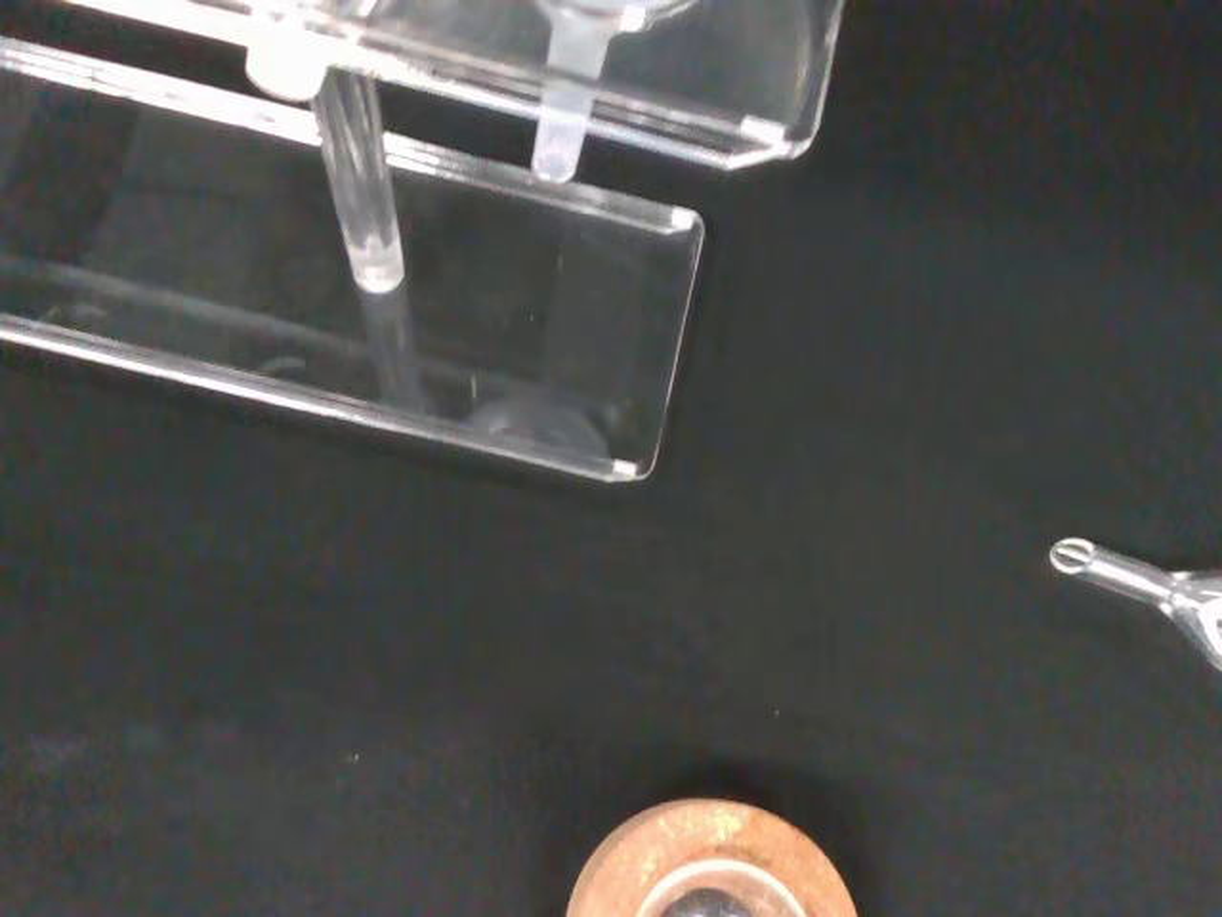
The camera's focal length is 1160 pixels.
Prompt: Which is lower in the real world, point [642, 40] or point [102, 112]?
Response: point [102, 112]

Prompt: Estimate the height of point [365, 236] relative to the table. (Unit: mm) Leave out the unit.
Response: 41

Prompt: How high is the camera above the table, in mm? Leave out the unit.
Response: 353

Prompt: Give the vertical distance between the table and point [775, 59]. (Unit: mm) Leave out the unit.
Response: 186

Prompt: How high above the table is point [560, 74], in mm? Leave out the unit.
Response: 184

